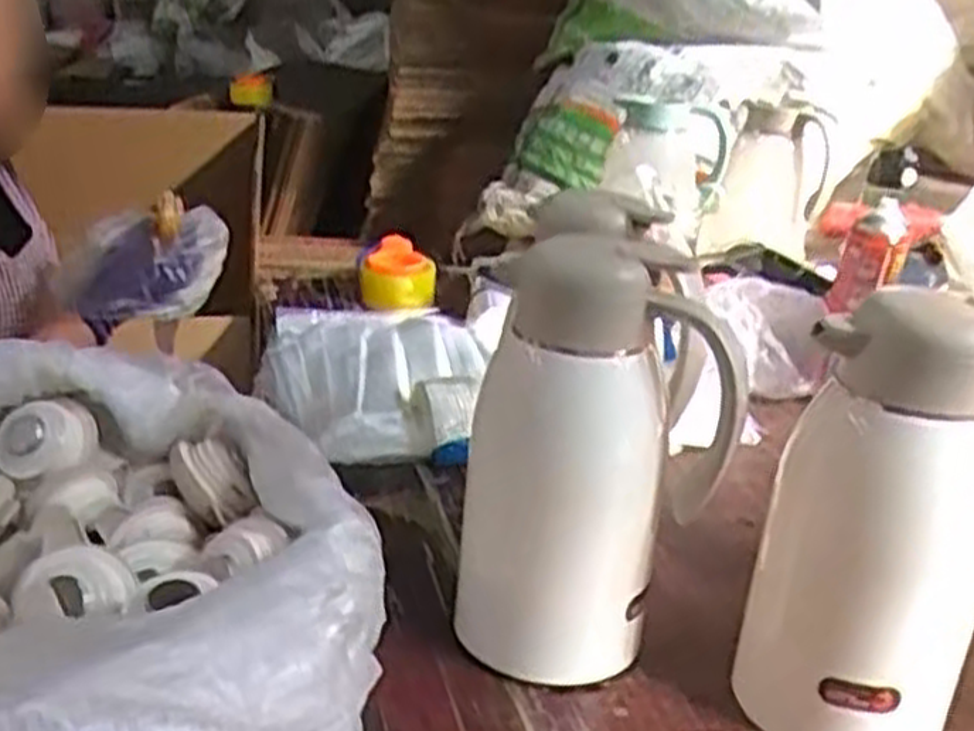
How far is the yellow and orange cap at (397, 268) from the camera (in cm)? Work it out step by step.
Edges: (358, 272), (436, 272)
Physical size ≈ 10.4 cm
Size in the image = 436 − 358 = 78 px
Focal length ≈ 1070 px
Depth = focal length × physical size ÷ size in the image = 1070 × 10.4 ÷ 78 = 142.7 cm
